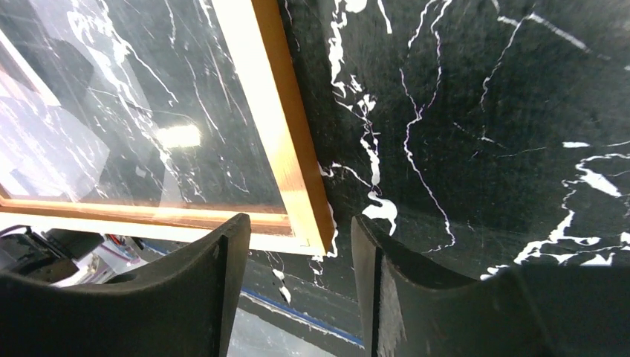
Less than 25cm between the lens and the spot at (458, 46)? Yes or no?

Yes.

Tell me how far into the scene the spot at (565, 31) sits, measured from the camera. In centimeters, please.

8.7cm.

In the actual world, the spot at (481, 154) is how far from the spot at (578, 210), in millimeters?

39mm.

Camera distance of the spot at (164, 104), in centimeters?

21.0cm.

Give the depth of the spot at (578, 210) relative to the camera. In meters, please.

0.115m.

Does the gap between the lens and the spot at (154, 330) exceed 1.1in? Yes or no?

Yes.

